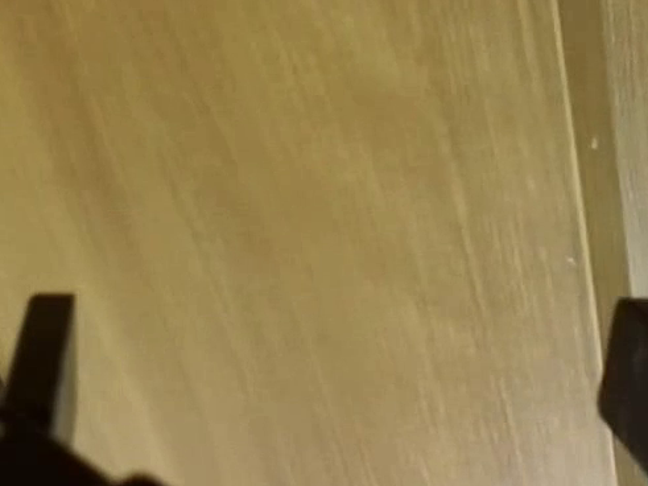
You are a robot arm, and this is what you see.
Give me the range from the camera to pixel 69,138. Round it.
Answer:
33 cm
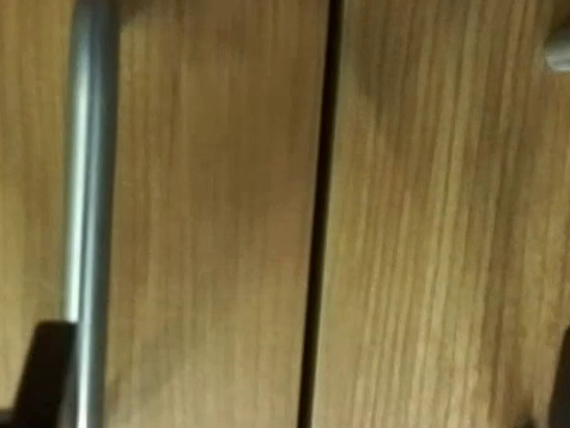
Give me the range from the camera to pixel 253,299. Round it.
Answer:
20 cm
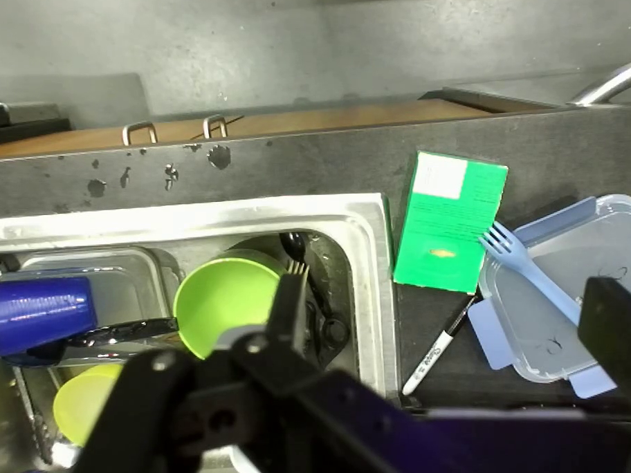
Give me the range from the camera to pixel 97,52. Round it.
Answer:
126 cm
